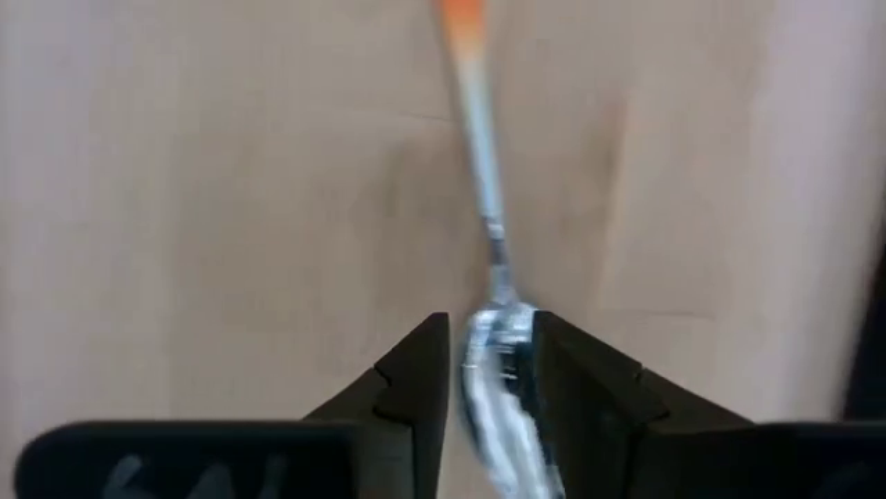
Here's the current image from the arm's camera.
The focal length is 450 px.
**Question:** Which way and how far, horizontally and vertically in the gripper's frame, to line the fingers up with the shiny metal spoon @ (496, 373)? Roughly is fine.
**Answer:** 1 centimetre right / 3 centimetres down.

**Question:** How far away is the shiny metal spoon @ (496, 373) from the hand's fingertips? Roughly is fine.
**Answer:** Approximately 4 centimetres.

